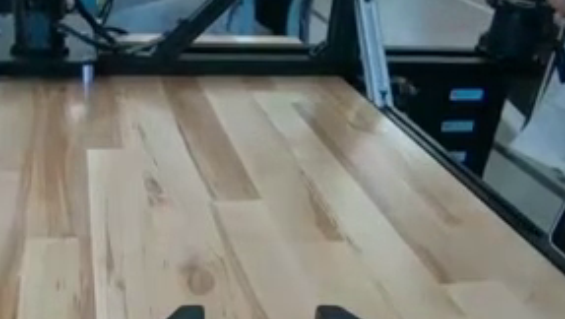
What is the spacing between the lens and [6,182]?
484 mm

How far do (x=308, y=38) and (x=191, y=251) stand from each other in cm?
52.7

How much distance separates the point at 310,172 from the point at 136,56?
0.969ft

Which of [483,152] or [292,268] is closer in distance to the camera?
[292,268]

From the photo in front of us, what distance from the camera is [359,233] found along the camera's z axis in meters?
0.480

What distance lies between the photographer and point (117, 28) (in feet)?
2.680

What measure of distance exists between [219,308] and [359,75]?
19.78 inches

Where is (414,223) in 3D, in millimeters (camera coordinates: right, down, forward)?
(100, 50, 503)

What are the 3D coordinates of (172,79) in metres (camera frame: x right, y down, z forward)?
(-0.133, -0.094, 0.760)

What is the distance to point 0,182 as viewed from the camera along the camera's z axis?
0.483m

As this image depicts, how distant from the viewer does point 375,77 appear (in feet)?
2.488

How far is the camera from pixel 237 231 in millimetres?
458

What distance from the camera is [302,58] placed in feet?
2.699

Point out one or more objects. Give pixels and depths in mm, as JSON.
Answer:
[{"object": "table", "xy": [422, 260], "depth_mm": 453}]

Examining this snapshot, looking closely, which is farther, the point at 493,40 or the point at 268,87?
the point at 493,40

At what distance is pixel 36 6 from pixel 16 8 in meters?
0.022

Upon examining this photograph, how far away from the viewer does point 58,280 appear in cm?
37.8

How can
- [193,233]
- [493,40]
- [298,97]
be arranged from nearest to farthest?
[193,233]
[298,97]
[493,40]
